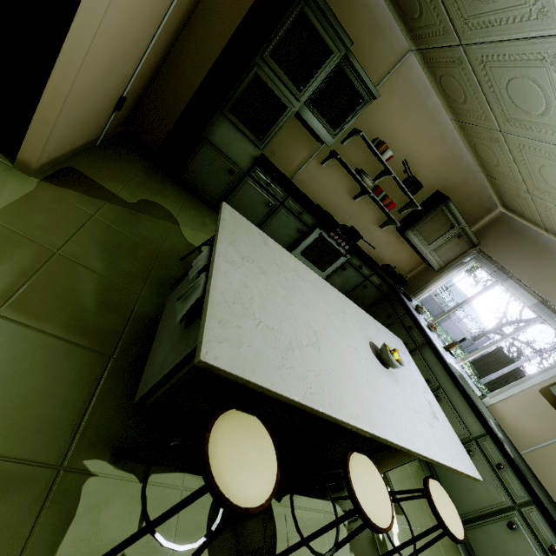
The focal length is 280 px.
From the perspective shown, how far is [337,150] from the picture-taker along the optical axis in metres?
3.70

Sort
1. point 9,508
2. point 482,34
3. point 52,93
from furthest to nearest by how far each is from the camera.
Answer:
point 482,34, point 52,93, point 9,508

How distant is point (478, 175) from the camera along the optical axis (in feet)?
13.5

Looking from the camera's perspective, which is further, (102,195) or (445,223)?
(445,223)

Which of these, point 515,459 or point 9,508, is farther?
point 515,459

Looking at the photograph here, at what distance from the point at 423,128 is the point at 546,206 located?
5.63ft

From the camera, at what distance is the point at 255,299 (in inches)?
47.0

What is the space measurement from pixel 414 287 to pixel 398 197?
5.51 ft

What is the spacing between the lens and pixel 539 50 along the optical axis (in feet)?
6.09

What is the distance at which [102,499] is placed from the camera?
1054 mm

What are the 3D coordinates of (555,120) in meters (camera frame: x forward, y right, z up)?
(2.18, 2.18, 1.24)

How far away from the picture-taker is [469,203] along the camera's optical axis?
14.4ft

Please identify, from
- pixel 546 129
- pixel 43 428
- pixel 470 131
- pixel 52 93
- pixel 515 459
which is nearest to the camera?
pixel 43 428

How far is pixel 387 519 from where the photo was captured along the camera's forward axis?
1144 mm

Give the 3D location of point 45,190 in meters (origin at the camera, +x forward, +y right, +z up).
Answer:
(1.81, -1.52, 0.57)

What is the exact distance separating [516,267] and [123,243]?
4834mm

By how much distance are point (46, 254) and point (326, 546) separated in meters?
2.29

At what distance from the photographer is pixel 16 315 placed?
1.24 m

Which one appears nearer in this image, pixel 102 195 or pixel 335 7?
pixel 102 195

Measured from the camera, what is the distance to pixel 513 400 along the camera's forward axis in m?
3.19

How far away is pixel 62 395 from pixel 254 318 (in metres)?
0.89

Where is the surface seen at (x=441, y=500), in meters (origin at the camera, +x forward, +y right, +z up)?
(1.55, 0.91, -1.24)

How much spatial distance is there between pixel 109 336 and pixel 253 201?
2.43 metres
